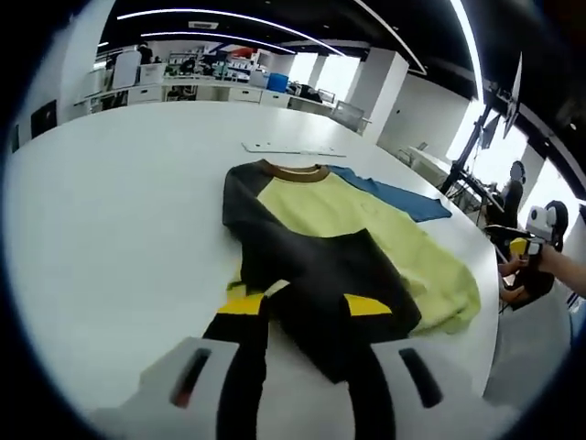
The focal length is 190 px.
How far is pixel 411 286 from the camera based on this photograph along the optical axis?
16.2cm

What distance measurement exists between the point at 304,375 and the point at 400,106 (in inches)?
212.56

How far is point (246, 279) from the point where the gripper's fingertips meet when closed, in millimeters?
46

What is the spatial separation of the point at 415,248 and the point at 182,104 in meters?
0.87

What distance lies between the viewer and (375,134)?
13.126 ft

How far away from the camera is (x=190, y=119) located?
0.44 m

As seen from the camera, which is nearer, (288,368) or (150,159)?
(288,368)

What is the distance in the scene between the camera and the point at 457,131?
9.998 feet

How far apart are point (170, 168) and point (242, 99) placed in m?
2.08

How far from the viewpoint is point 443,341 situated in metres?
0.15

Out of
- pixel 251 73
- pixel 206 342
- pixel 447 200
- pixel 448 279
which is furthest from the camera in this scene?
pixel 251 73

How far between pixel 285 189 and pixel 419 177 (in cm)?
65.4

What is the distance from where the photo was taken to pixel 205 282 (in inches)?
5.64

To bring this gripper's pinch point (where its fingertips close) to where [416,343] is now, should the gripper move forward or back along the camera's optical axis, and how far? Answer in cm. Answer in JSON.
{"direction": "back", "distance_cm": 7.1}

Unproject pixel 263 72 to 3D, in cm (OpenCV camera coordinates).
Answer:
(-53.5, -197.6, 209.9)

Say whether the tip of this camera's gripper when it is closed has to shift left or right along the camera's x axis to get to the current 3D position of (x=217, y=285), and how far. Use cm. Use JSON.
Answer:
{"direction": "left", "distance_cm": 6.9}

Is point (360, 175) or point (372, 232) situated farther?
point (360, 175)

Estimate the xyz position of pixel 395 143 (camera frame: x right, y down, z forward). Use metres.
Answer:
(2.386, -1.853, 4.293)

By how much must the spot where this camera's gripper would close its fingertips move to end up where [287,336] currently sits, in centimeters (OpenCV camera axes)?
(-0.8, 4.2, 0.2)

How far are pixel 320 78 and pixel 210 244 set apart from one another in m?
6.38

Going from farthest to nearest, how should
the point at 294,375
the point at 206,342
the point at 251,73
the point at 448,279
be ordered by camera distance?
1. the point at 251,73
2. the point at 448,279
3. the point at 294,375
4. the point at 206,342

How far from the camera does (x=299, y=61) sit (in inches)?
204.59

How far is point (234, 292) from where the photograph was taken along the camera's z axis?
139mm

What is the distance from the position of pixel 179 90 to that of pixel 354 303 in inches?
200.15

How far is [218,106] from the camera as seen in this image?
62.3 cm

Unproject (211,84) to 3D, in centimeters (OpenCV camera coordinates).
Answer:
(-102.8, -148.1, 163.3)
